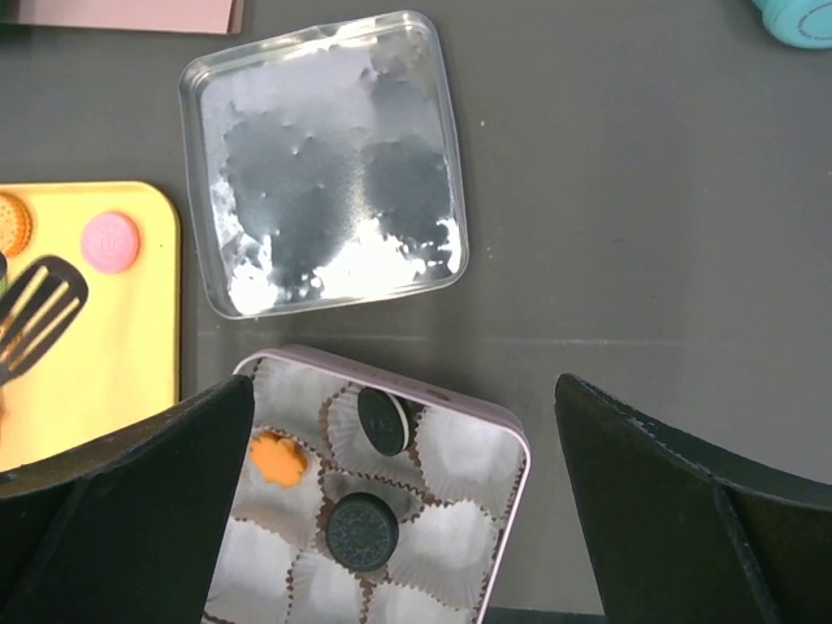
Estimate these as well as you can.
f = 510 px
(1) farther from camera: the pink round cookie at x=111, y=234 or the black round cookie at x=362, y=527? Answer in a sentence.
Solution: The pink round cookie is more distant.
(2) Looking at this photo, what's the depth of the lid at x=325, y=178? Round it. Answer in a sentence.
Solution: It's about 35 centimetres away.
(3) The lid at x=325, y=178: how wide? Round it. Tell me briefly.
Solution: The lid at x=325, y=178: about 19 centimetres.
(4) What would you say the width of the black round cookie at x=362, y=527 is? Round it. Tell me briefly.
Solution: About 4 centimetres, judging by the image.
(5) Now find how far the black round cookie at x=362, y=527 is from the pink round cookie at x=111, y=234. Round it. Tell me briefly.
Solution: approx 27 centimetres
